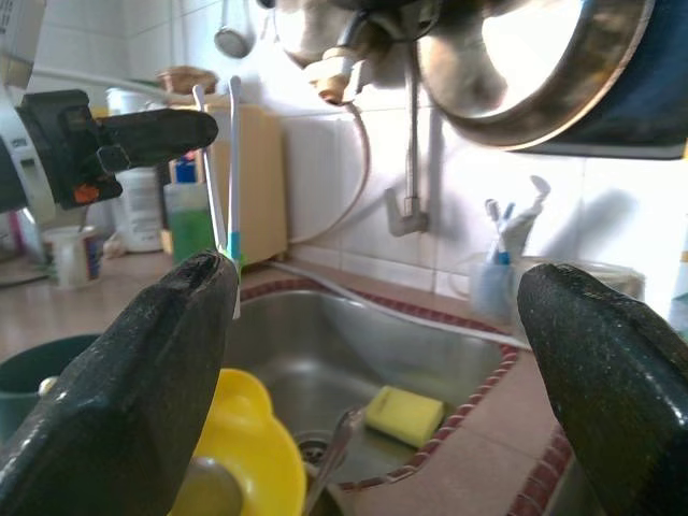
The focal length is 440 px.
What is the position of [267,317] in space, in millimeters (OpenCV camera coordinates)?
(-128, 111, 705)

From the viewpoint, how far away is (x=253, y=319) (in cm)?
68.8

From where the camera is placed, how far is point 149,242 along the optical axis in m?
0.926

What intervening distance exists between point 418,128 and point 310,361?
16.19 inches

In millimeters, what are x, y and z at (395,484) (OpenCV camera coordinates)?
(34, 162, 294)

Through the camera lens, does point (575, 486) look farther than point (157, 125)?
Yes

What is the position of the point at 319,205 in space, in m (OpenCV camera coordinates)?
(-0.047, -0.082, 0.794)

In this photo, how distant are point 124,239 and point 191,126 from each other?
76.0 cm

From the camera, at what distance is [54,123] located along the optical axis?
22.1 centimetres

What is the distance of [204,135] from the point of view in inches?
10.64

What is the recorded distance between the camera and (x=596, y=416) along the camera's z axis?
71 millimetres

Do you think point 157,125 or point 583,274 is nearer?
point 583,274

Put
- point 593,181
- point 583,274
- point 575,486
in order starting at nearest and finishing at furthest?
point 583,274, point 575,486, point 593,181

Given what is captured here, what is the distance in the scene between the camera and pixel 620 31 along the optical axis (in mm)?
393

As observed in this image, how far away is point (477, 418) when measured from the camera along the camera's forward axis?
36.4 cm

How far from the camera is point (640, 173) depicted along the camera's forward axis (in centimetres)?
46.8

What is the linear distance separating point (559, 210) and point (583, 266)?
0.244ft

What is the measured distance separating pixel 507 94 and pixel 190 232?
1.508 ft

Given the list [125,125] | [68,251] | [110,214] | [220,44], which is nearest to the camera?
[125,125]

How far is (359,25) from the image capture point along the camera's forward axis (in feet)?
1.580

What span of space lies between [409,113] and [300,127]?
0.834 feet

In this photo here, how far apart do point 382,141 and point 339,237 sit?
0.626 feet

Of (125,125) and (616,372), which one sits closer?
(616,372)
